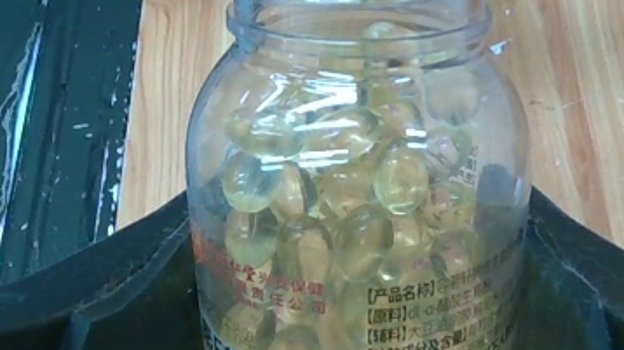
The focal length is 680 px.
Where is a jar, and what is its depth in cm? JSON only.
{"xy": [358, 190], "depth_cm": 8.1}
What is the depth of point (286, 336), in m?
0.09
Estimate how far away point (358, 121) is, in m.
0.08
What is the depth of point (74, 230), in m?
0.38
